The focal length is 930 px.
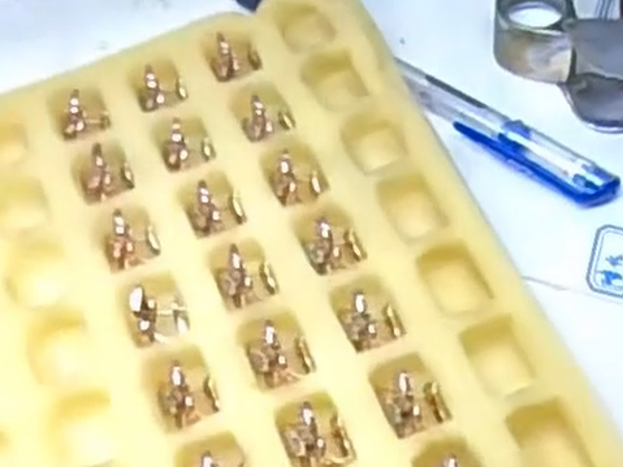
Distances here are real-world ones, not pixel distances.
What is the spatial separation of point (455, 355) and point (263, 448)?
0.054 meters

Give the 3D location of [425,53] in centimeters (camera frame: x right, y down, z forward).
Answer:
(3.8, -5.9, 30.7)

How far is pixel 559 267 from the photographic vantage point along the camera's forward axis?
26.3 centimetres

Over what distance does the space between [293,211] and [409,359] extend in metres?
0.054

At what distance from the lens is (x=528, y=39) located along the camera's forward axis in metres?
0.286

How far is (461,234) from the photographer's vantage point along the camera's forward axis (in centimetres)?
25.4

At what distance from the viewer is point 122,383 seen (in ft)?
0.785

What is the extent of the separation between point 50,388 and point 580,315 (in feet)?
0.465

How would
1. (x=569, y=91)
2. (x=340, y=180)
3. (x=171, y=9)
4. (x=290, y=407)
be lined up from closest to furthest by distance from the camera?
(x=290, y=407) → (x=340, y=180) → (x=569, y=91) → (x=171, y=9)

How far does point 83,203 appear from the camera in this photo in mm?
268

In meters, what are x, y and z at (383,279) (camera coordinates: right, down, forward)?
(0.019, 0.012, 0.249)

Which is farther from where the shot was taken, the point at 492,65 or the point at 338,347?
the point at 492,65

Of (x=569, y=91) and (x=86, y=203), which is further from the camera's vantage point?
(x=569, y=91)

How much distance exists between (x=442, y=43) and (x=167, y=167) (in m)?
0.103

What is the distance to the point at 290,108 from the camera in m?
0.278

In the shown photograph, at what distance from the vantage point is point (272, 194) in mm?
266

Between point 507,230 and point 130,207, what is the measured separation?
109 mm

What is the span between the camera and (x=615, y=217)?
269mm

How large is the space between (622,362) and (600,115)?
0.084 meters

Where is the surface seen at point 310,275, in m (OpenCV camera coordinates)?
(0.000, 0.011, 0.251)

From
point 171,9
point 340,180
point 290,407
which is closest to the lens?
point 290,407

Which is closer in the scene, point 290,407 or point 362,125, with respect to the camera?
point 290,407

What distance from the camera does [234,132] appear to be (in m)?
0.277
